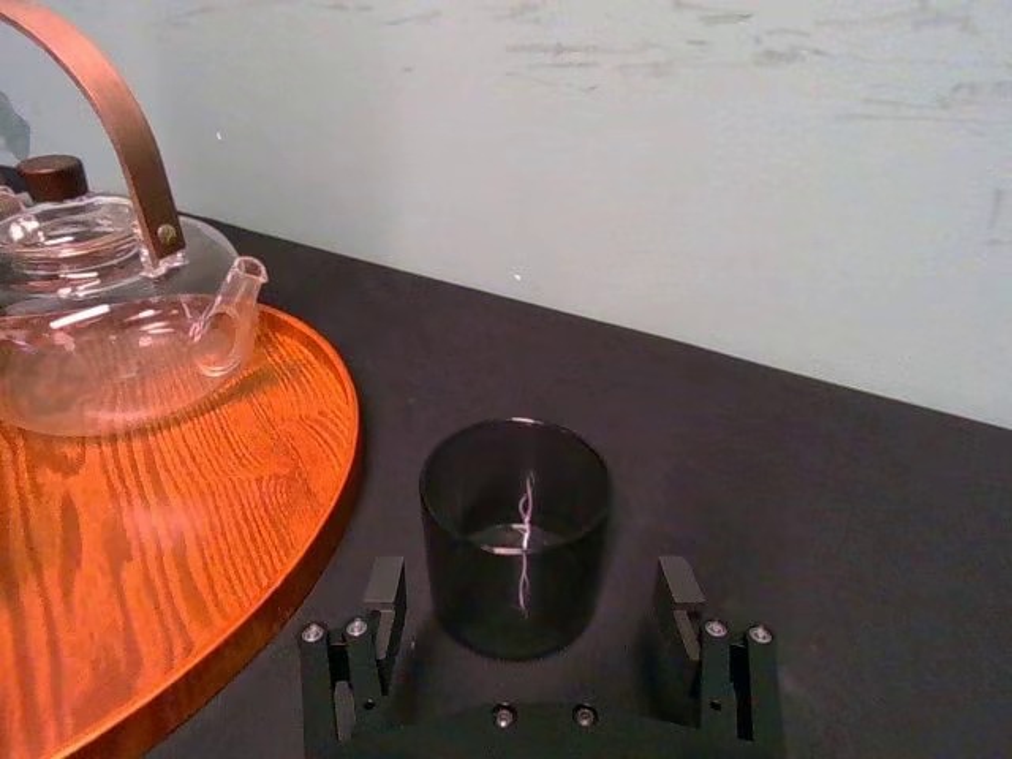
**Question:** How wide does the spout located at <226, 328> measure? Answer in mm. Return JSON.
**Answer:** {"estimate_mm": 24}

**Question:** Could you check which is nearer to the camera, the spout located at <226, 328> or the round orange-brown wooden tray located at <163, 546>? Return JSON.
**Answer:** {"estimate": "round orange-brown wooden tray"}

